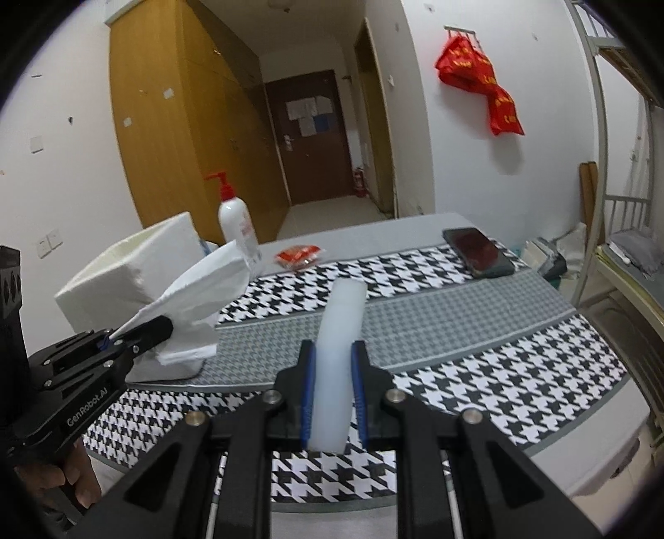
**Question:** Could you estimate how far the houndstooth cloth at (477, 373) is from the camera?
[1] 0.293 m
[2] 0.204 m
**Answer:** 2

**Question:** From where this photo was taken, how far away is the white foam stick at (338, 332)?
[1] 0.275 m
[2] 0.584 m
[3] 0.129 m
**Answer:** 3

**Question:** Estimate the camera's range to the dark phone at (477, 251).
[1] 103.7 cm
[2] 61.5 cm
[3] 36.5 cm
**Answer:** 3

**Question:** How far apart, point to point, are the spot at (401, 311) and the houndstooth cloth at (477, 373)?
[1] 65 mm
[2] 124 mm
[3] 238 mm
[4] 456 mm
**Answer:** 2

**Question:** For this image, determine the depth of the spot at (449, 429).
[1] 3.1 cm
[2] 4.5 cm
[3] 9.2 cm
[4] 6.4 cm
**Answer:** 4

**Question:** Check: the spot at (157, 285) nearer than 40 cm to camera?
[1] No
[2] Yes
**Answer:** 2

